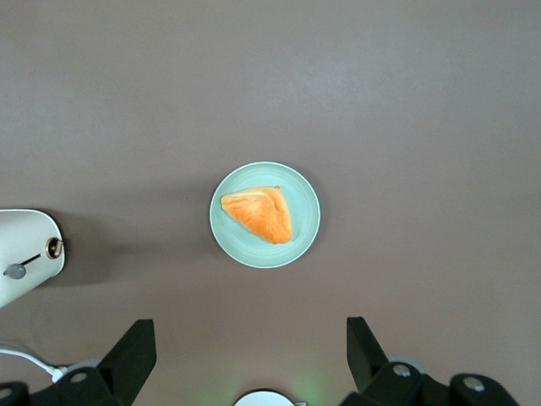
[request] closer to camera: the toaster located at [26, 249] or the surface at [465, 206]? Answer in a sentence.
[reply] The toaster located at [26, 249] is nearer.
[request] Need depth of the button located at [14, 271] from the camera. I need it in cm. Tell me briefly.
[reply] Roughly 47.8cm from the viewpoint.
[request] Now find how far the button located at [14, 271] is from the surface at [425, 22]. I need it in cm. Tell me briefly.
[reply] Best guess: 75.9cm.
